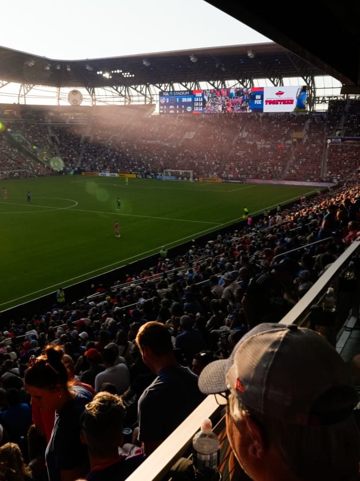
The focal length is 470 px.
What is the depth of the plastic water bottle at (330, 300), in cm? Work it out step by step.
Opposite edges: (330, 286), (329, 311)
Physical span ≈ 22.1 cm
Span in pixels = √((330 - 329)² + (311 - 286)²) = 25 px
Distance from the camera = focal length · physical span / span in pixels = 470 · 22.1 / 25 = 415.5 cm
